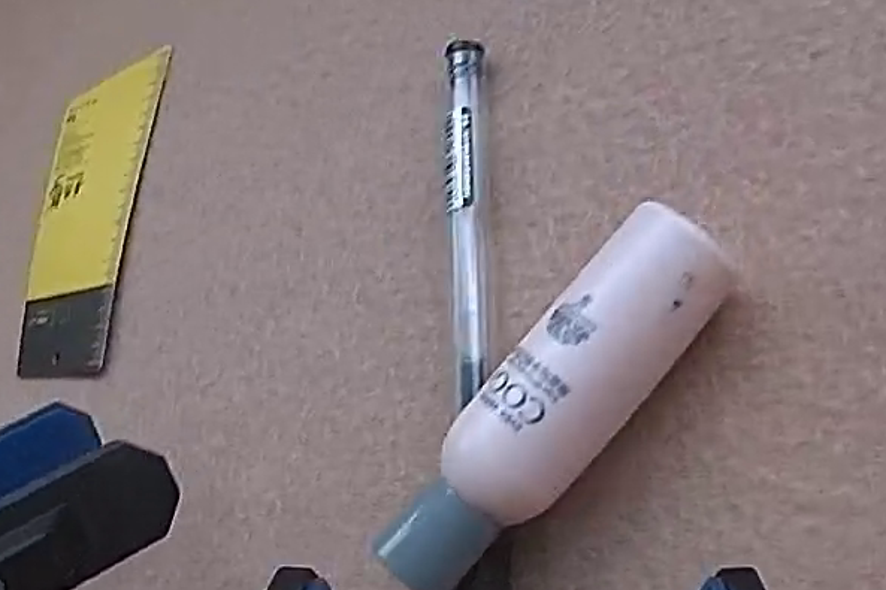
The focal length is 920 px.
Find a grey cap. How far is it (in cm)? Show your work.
Position in the image: (435, 539)
Opposite edges: (401, 582), (465, 501)
Size in the image = sqrt((465 - 401)^2 + (582 - 501)^2) = 103 px
True size ≈ 1.6 cm
Distance = focal length * true size / size in the image = 920 * 1.6 / 103 = 14.3 cm
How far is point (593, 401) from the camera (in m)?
0.137
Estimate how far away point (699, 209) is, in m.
0.157
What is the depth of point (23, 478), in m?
0.184
